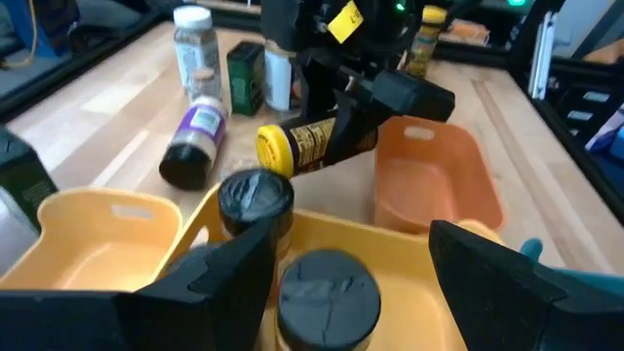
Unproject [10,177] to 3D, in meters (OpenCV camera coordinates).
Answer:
(-0.214, -0.001, 0.220)

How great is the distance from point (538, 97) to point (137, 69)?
0.677m

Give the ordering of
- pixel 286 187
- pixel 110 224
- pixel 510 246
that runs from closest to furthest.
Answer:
pixel 286 187 → pixel 110 224 → pixel 510 246

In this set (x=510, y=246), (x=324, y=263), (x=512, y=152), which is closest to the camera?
(x=324, y=263)

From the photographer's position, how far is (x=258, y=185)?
0.601 ft

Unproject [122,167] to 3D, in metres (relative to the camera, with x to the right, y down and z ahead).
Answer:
(-0.205, -0.012, 0.334)

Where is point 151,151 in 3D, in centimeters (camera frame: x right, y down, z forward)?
(-18.5, -3.1, 35.7)

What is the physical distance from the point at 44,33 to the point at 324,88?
2.744 m

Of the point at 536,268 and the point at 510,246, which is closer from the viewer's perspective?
the point at 536,268

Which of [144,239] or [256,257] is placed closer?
[256,257]

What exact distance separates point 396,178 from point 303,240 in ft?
0.488

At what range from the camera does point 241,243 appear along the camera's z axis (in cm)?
8.4

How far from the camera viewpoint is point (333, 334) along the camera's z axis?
0.119m

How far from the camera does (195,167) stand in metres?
0.299

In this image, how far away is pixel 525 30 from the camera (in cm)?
58.5

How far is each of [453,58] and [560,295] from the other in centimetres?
68.3

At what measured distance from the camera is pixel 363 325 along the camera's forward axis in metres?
0.122

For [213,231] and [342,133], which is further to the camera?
[342,133]

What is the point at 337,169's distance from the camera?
1.199 feet

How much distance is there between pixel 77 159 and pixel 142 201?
17.1 cm

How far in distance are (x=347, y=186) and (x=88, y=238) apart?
24.0 cm

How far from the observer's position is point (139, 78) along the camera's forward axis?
47.3 cm

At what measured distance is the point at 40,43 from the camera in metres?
2.158
